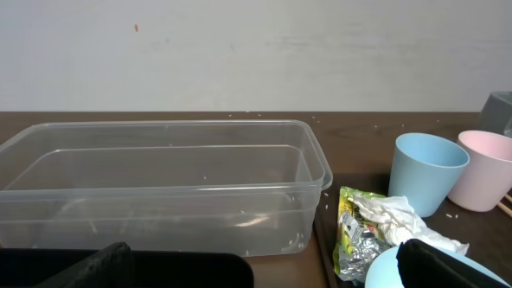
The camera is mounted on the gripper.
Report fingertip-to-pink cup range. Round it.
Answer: approx. 0.33m
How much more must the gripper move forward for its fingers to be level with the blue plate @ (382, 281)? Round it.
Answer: approx. 0.09m
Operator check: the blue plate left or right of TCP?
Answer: right
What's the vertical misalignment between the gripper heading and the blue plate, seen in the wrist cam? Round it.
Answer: 0.12m down
